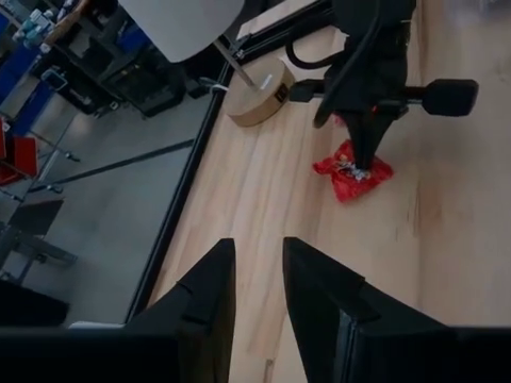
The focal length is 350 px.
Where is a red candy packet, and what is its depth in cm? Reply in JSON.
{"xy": [353, 182], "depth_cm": 41.4}
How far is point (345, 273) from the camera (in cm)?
7.8
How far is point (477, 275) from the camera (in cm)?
29.5
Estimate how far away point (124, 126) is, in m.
3.64
